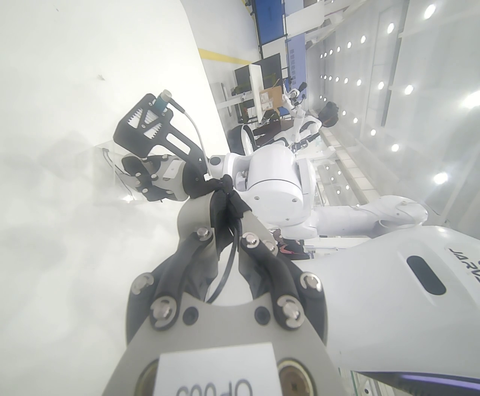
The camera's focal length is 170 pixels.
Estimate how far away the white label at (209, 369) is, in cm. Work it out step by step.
Real size ~ 3.4 cm
Endpoints: (158, 369), (276, 369)
Size in the image = 276 - 158 = 118 px
Depth = focal length * real size / size in the image = 170 * 3.4 / 118 = 4.9 cm
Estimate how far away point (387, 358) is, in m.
0.27
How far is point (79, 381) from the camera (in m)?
0.21
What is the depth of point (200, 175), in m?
0.21
